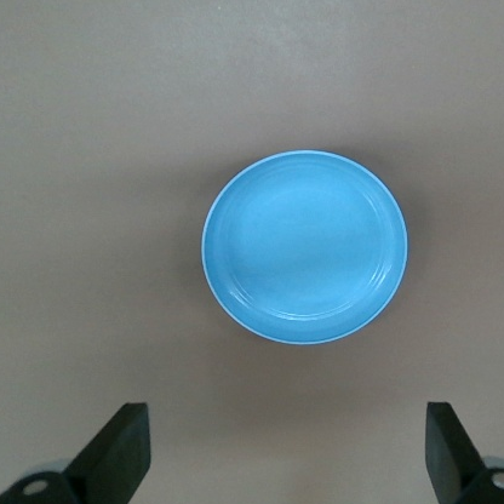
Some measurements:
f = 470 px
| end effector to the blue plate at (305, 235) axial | 30.8 centimetres |
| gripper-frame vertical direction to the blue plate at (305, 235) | up |
